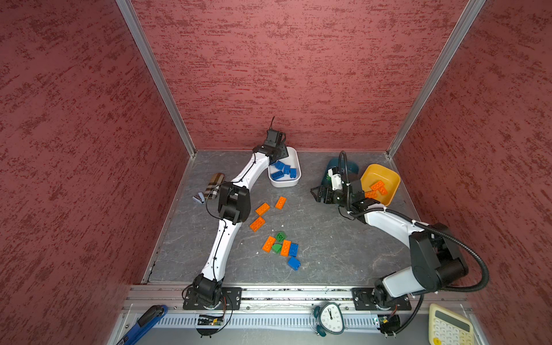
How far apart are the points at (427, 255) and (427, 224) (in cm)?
8.3
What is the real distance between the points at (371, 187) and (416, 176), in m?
0.223
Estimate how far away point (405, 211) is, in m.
1.007
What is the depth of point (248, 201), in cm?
67.0
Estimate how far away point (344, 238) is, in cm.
90.8
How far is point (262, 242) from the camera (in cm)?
89.4
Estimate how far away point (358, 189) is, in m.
0.705
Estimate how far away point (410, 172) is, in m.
1.102
